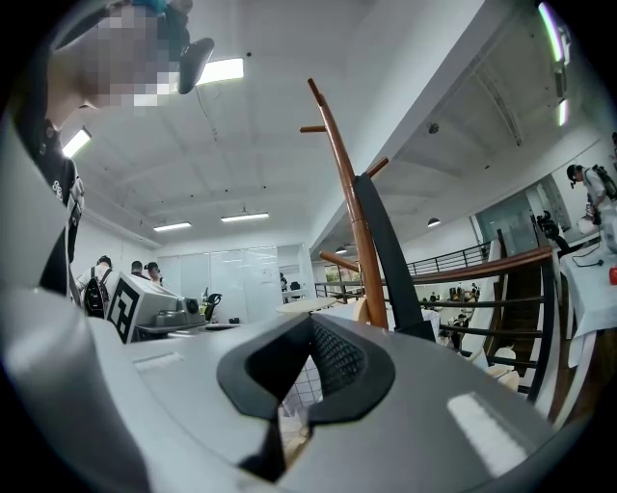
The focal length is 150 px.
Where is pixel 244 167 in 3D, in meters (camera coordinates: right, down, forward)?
(-1.496, -1.708, 2.877)

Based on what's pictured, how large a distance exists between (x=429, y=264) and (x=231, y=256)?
715.4cm

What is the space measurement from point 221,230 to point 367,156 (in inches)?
187.02

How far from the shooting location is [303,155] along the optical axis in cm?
285.9

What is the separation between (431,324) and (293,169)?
365.5 centimetres

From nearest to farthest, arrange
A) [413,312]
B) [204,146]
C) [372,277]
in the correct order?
[413,312] < [372,277] < [204,146]

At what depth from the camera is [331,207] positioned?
8.565ft

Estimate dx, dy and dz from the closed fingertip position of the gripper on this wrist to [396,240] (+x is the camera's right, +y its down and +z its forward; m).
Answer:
(0.145, -0.058, 0.110)

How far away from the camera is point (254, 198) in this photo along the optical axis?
4.021m

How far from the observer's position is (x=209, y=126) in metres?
1.783

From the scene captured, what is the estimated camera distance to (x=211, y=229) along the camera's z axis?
4.370m

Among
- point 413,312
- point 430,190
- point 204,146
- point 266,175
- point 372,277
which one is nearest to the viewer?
point 413,312

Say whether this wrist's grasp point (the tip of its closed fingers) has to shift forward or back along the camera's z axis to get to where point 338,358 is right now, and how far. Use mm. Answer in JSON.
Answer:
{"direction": "back", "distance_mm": 38}

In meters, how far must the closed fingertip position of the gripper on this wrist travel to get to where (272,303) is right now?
4.156

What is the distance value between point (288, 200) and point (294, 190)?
0.534m

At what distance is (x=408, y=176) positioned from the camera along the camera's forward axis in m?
3.410

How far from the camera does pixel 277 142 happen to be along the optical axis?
2.437 m

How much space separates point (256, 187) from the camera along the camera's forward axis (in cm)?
359.0

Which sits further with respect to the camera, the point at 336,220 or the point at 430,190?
the point at 430,190

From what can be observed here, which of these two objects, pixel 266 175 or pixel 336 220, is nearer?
pixel 336 220

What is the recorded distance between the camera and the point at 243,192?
365.1 centimetres

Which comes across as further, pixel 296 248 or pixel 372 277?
pixel 296 248

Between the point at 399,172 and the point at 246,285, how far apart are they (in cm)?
516.2

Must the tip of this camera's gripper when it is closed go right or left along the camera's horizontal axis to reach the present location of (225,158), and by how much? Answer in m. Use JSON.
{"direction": "left", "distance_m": 1.790}

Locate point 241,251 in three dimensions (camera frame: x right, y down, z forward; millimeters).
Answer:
(-2063, 249, 4060)

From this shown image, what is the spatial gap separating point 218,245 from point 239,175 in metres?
2.430

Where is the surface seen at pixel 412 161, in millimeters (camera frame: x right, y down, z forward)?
(2481, -2029, 2898)
